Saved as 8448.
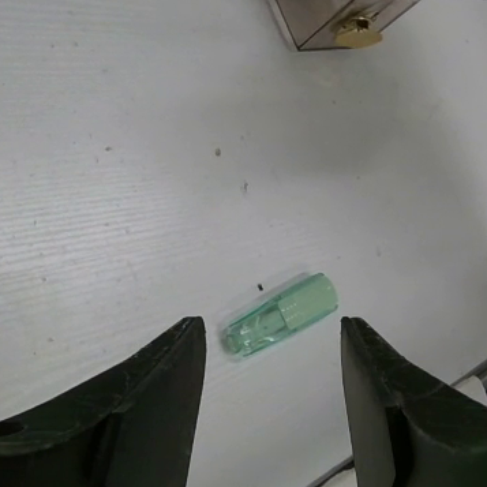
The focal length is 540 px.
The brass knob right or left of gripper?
Right.
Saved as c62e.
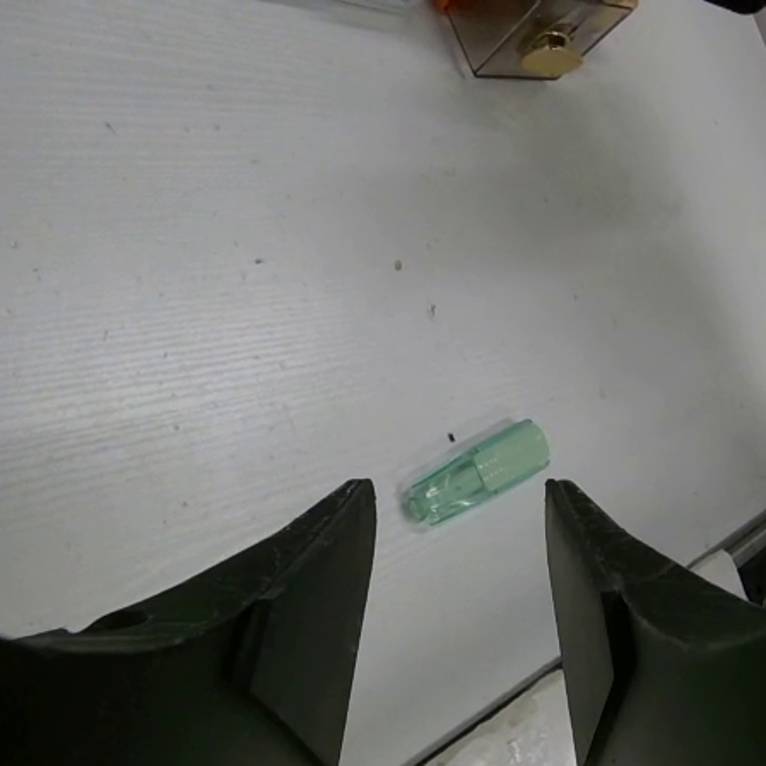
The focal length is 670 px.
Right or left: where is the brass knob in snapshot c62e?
Right.
